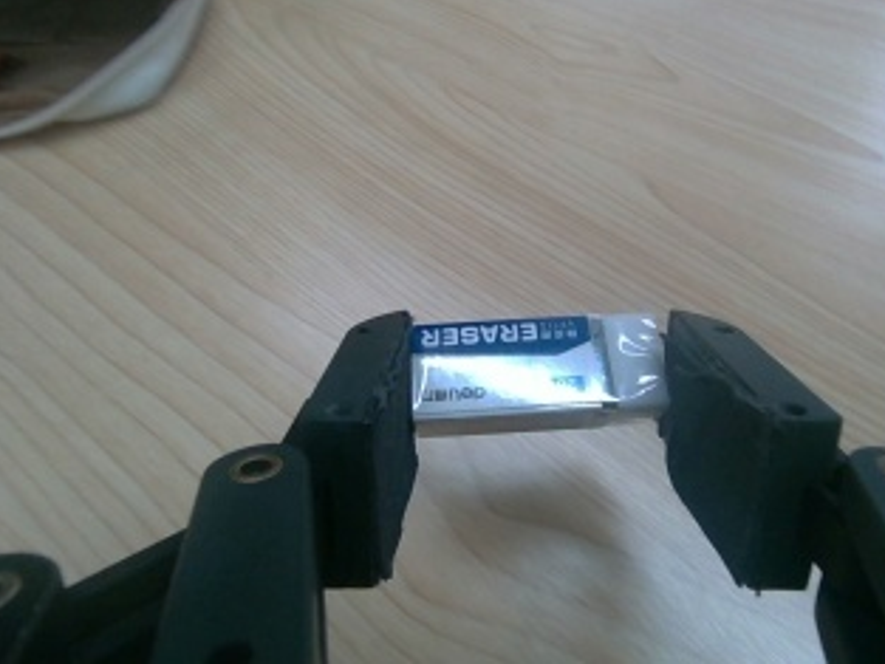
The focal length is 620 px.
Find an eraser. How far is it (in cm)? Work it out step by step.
Pixel: (530, 371)
Edges: (535, 320), (540, 430)
Span in the image = √((540 − 535)² + (430 − 320)²) = 110 px
Actual span ≈ 1.7 cm
Distance from the camera = focal length × actual span ÷ span in the image = 620 × 1.7 ÷ 110 = 9.6 cm
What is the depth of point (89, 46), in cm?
22.6
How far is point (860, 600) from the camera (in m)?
0.063
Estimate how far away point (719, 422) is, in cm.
7.9
